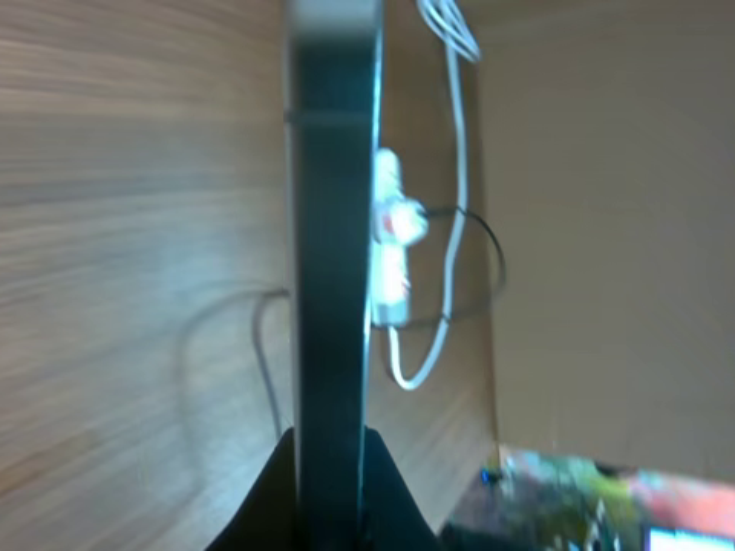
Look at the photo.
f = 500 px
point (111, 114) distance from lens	31 centimeters
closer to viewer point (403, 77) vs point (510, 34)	point (403, 77)
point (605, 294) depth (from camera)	84 centimeters
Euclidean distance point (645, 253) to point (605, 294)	9 centimeters
